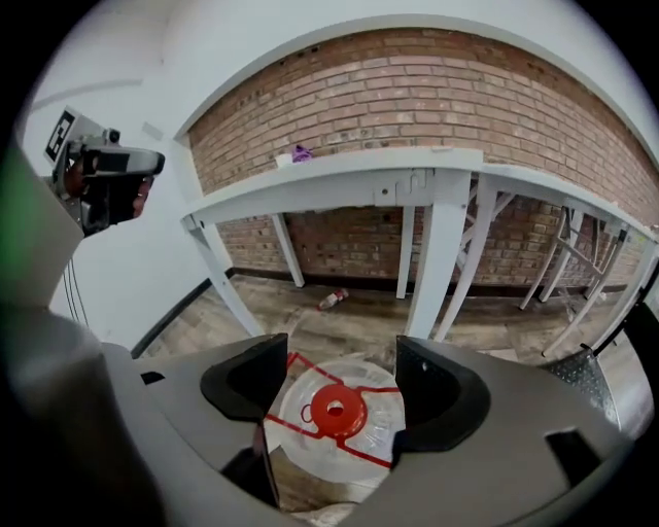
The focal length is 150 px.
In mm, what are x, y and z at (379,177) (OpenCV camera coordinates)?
(54, -112, 186)

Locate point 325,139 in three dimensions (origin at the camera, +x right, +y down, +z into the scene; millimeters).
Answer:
(-60, -590, 625)

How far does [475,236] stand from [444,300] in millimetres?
731

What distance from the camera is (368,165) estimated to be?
0.536ft

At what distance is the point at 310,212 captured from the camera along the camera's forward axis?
0.866m

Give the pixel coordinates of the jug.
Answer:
(298,416)

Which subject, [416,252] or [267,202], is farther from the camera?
[416,252]

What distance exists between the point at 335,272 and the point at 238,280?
3.271 ft

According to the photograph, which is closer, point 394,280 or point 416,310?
point 416,310

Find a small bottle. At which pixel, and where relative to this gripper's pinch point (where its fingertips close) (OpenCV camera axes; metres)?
[333,299], offset (-0.025, 0.172, 0.828)

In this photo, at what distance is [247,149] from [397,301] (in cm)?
131.8

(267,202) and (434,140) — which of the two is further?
(434,140)

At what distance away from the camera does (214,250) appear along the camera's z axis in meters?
1.218

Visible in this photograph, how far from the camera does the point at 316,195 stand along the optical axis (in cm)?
22.6

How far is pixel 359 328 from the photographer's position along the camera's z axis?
78.4 cm

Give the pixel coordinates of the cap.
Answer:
[339,410]

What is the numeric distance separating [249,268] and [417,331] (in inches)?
56.08

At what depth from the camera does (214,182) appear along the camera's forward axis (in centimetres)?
93.9

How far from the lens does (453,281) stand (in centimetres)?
80.7

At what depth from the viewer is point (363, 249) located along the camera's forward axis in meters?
0.891
